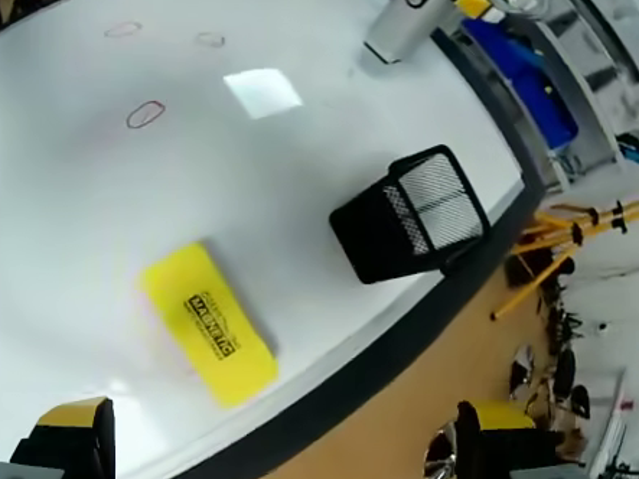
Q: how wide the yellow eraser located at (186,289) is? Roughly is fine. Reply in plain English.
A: The real-world width of the yellow eraser located at (186,289) is close to 5 cm.
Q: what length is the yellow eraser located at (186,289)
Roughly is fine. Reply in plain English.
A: The true length of the yellow eraser located at (186,289), not its pixel size, is 11 cm.
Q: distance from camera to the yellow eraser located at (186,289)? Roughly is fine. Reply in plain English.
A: The yellow eraser located at (186,289) lies at roughly 19 cm from the camera.
